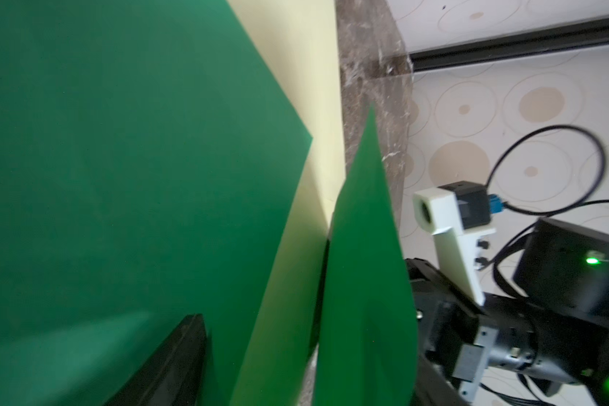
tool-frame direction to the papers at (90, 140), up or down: up
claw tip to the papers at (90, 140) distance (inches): 3.5
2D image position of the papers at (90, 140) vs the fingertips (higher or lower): higher
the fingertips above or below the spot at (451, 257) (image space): below
